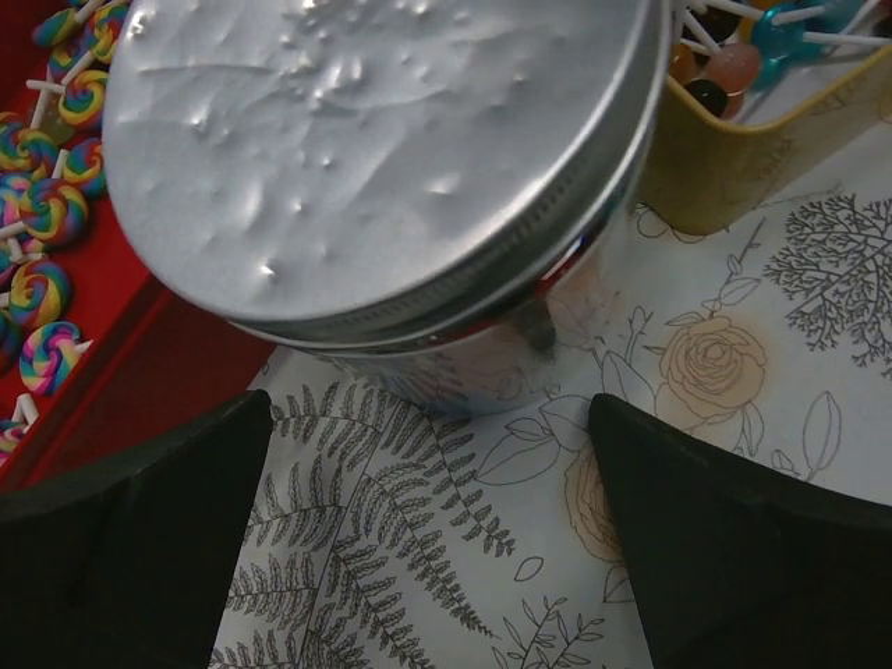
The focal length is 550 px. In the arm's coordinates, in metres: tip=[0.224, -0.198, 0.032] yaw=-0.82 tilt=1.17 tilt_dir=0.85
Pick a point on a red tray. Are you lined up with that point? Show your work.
Red tray: pixel (162, 361)
Going straight down, the gripper lands at: (430, 405)
Gap right in the picture ~ -0.068 m
Gap up in the picture ~ 0.010 m
Picture right, in the arm's axes = (cos(yaw), sin(yaw)) = (cos(-0.82), sin(-0.82)) = (0.682, -0.731)
Picture up, in the arm's axes = (-sin(yaw), cos(yaw)) = (0.731, 0.682)
Move = gap right * picture right + gap up * picture up = -0.068 * (0.682, -0.731) + 0.010 * (0.731, 0.682) = (-0.039, 0.057) m
Target = tip + move = (0.224, -0.198) + (-0.039, 0.057) = (0.185, -0.141) m
Distance to move = sqrt((-0.039)**2 + 0.057**2) = 0.069 m
Lined up (within 0.02 m)? 0.069 >= 0.02, so no
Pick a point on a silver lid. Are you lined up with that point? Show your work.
Silver lid: pixel (336, 167)
Going straight down, the gripper lands at: (430, 405)
Gap right in the picture ~ 0.009 m (measured in the arm's xy plane; from this camera angle, the point appears left of the landing spot)
Gap up in the picture ~ 0.015 m
Picture right, in the arm's axes = (cos(yaw), sin(yaw)) = (cos(-0.82), sin(-0.82)) = (0.682, -0.731)
Picture up, in the arm's axes = (-sin(yaw), cos(yaw)) = (0.731, 0.682)
Move = gap right * picture right + gap up * picture up = 0.009 * (0.682, -0.731) + 0.015 * (0.731, 0.682) = (0.017, 0.004) m
Target = tip + move = (0.224, -0.198) + (0.017, 0.004) = (0.241, -0.194) m
Distance to move = sqrt(0.017**2 + 0.004**2) = 0.017 m
Lined up (within 0.02 m)? 0.017 < 0.02, so yes
